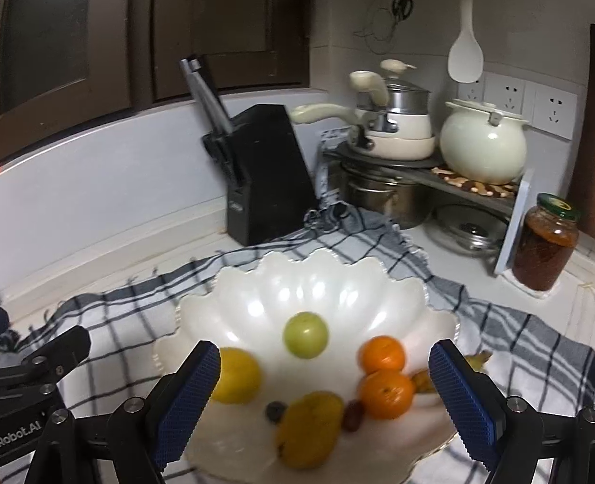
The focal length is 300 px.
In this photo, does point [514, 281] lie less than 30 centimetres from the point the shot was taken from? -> no
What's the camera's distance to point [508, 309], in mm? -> 315 millimetres
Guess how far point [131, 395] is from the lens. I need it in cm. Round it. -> 26 centimetres
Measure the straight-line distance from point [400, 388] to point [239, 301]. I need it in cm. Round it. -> 20 centimetres
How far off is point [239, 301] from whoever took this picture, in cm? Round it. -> 33 centimetres
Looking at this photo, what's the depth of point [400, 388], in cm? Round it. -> 21 centimetres
